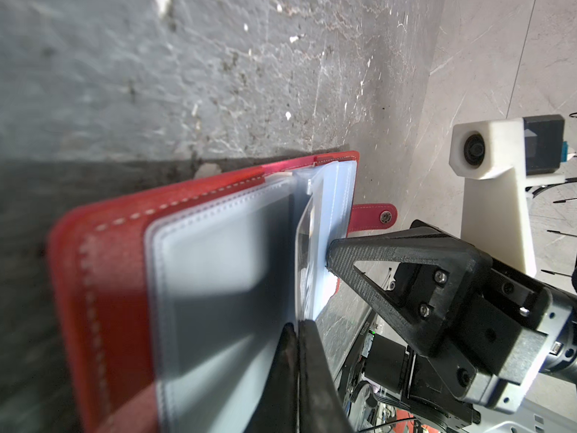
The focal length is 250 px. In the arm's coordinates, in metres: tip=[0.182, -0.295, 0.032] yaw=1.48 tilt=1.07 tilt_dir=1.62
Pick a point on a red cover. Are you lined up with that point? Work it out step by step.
Red cover: pixel (96, 246)
Where the gripper would land, going straight down: (270, 329)
Gap right in the picture: about -0.047 m
Gap up in the picture: about 0.059 m
Picture right, in the arm's axes = (cos(yaw), sin(yaw)) = (cos(1.48), sin(1.48)) = (0.091, 0.996)
Picture up, in the arm's axes = (-sin(yaw), cos(yaw)) = (-0.996, 0.091)
Move = gap right * picture right + gap up * picture up = -0.047 * (0.091, 0.996) + 0.059 * (-0.996, 0.091) = (-0.063, -0.041) m
New position = tip + move = (0.182, -0.295) + (-0.063, -0.041) = (0.119, -0.336) m
Distance to move = sqrt((-0.063)^2 + (-0.041)^2) = 0.075 m
Lined up (within 0.02 m)? 0.075 >= 0.02, so no
